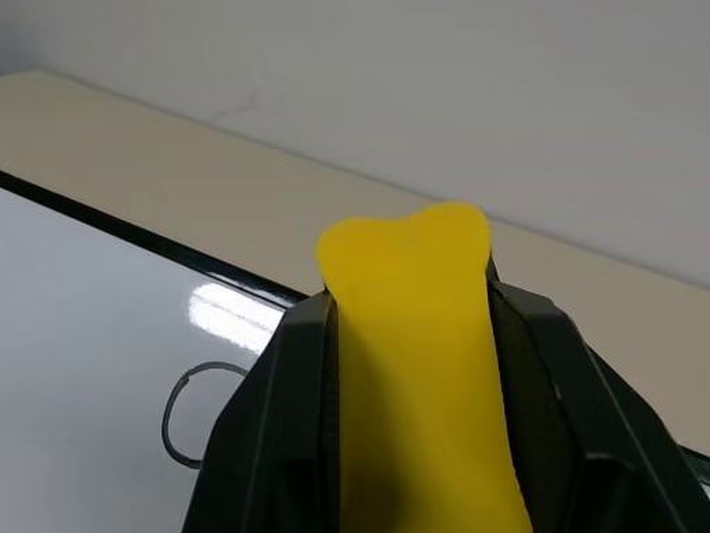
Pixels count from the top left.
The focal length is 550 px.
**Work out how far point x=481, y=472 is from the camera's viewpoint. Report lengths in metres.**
0.079 m

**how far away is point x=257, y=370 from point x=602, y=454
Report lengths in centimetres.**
4.3 cm

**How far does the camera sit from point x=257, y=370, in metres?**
0.073 m

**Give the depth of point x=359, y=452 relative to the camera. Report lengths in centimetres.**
8.1 cm

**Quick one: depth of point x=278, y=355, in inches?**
2.9 in

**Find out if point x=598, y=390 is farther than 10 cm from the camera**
no

